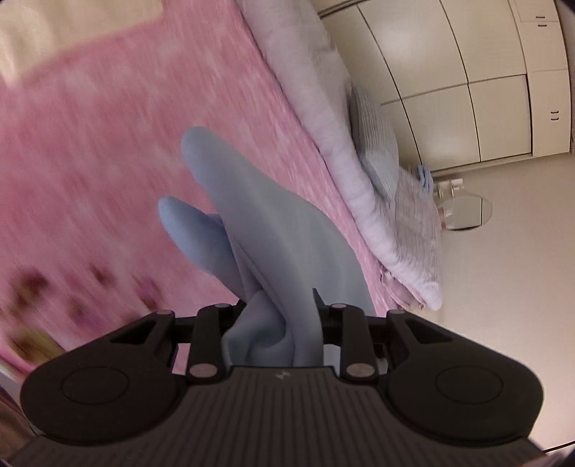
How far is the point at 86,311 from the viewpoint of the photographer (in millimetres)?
226

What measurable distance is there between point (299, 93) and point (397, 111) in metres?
1.718

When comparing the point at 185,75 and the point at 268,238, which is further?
the point at 185,75

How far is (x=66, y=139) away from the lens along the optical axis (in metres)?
0.223

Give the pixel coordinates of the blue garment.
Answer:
[276, 234]

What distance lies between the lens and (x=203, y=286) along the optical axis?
0.391m

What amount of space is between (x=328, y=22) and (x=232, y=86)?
1.677 metres

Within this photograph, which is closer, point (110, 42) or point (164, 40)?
point (110, 42)

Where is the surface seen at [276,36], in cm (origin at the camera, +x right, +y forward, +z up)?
(-1.5, 58.2, 52.1)

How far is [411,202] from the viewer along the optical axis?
4.598 feet

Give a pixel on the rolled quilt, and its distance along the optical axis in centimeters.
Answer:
(359, 187), 89.8 centimeters

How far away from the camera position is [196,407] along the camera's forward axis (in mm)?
47

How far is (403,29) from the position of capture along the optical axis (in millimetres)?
1418

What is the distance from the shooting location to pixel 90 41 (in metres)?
0.233

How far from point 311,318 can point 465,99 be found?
8.100ft

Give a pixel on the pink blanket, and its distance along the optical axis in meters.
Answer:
[107, 144], 0.276 meters

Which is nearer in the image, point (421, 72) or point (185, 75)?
point (185, 75)

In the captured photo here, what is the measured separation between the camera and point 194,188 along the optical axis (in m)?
0.409

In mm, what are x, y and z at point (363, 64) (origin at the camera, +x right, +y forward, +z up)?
(637, 1754, 1311)

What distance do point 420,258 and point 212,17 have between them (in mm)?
1305
